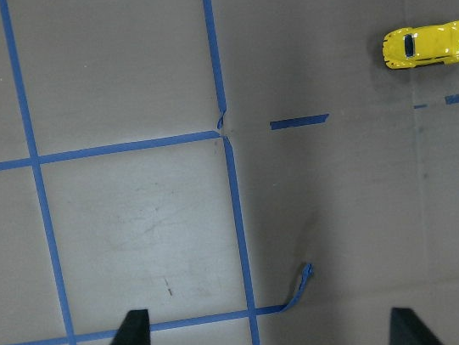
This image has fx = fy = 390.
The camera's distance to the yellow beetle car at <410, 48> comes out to 45.4 cm.
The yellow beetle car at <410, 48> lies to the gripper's right.
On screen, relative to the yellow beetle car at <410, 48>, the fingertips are lower.
